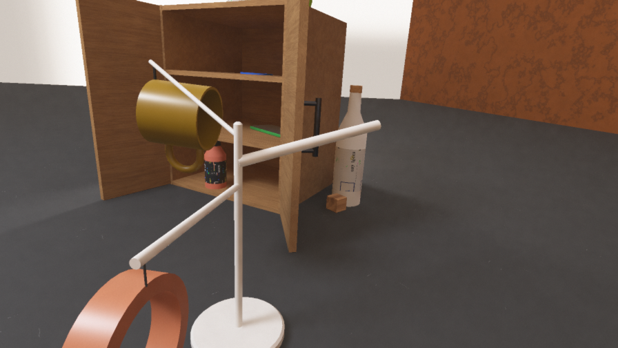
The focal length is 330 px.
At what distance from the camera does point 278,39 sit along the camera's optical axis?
3.353 ft

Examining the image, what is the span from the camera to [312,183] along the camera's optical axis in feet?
2.960

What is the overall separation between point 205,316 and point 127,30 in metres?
0.675

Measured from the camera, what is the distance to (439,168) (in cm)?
128.8

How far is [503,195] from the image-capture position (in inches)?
39.95

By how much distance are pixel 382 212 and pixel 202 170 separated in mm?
563

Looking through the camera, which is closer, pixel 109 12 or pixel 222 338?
pixel 222 338

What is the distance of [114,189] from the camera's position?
2.666ft

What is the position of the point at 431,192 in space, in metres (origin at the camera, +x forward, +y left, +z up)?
(1.001, -0.369, -0.057)

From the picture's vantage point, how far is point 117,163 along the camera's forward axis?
806 millimetres

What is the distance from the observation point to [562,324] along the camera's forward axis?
1.548 feet

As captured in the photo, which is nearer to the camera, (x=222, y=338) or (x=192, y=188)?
(x=222, y=338)

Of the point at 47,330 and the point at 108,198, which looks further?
the point at 108,198

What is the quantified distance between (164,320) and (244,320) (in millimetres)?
188

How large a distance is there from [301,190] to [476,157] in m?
1.056

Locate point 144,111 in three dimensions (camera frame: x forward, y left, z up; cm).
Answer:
(39.4, 19.5, 7.4)

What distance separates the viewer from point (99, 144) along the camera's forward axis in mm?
764
